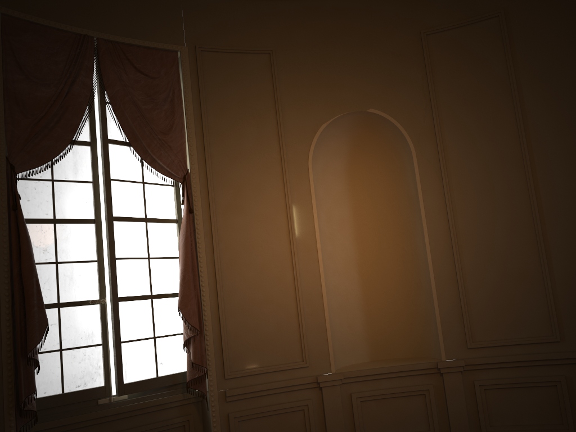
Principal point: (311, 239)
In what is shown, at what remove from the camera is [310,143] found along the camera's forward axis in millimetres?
4431

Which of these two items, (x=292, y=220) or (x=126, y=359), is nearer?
(x=126, y=359)

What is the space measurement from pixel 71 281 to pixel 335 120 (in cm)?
257

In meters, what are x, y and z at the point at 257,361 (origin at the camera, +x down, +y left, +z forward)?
(1.00, 0.43, 4.06)

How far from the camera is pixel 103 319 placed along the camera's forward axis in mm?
3759

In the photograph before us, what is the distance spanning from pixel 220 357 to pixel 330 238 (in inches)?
57.9

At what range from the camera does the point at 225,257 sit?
4.11 metres

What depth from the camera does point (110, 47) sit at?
3.97 metres

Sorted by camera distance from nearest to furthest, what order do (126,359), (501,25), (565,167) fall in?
(126,359)
(565,167)
(501,25)

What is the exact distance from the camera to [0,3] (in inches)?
137

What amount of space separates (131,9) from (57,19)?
0.60 meters

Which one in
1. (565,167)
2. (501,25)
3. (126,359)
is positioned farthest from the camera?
(501,25)

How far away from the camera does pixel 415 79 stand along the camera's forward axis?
14.6ft

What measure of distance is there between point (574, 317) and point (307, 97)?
9.44 feet

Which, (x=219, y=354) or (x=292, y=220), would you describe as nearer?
(x=219, y=354)

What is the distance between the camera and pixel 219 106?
4289mm

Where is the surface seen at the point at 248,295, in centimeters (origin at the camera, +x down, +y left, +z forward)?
(47, 51, 412)

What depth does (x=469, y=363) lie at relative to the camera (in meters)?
4.09

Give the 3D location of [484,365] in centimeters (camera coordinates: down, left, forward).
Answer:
(103, -142, 408)

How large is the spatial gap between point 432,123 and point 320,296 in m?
1.80

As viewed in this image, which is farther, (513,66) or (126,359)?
(513,66)

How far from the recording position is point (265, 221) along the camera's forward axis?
4.25 meters

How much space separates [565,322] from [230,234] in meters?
2.76
